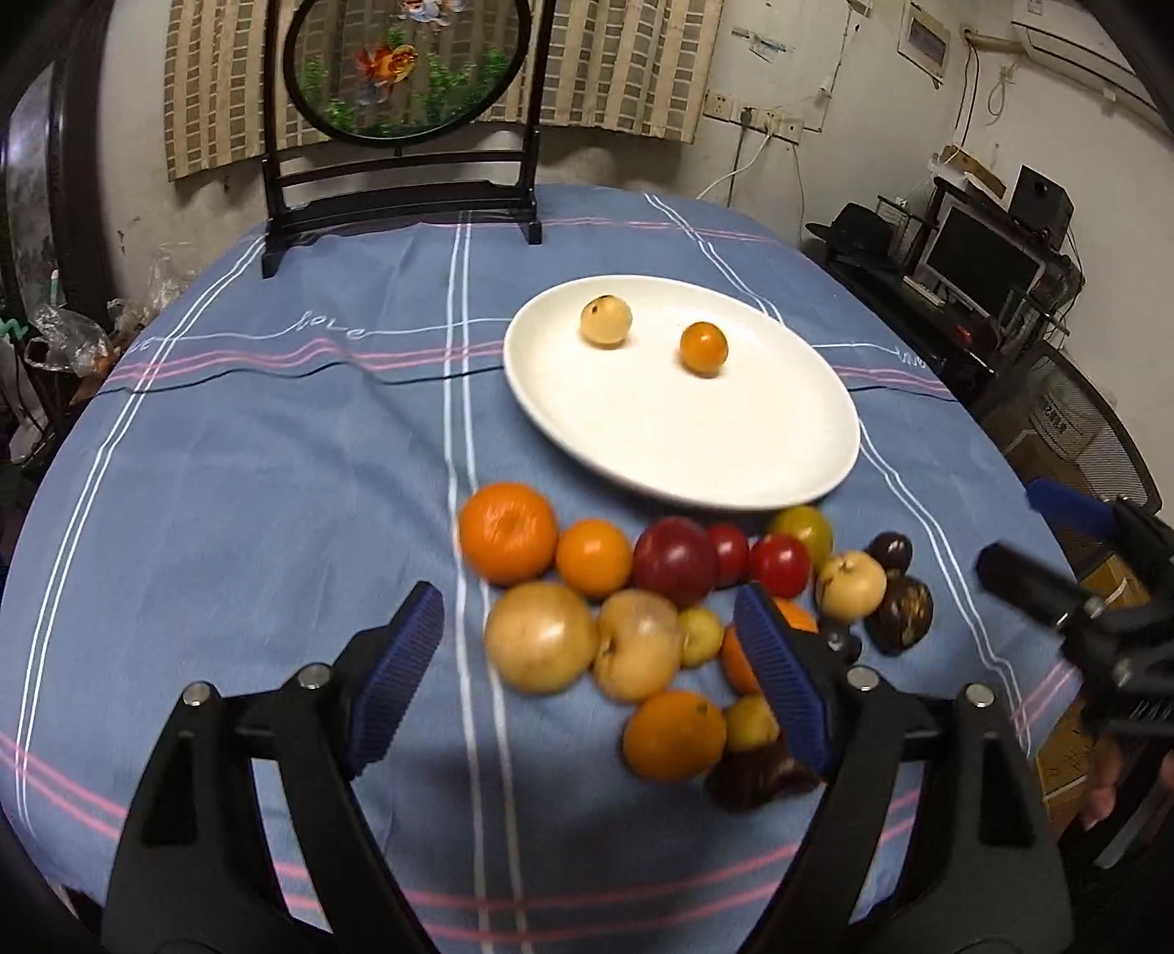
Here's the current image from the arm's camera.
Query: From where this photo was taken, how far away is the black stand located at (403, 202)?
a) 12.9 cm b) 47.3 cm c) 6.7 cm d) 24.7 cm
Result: b)
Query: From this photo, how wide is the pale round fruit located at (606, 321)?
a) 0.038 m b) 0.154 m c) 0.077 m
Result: a)
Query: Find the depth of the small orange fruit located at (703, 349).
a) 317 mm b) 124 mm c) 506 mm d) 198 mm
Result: a)
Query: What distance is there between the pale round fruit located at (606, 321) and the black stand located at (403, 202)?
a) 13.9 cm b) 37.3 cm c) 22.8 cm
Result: b)
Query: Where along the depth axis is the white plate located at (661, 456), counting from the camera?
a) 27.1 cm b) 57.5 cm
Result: a)
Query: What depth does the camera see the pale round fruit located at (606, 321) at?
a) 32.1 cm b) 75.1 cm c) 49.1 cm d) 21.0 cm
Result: a)
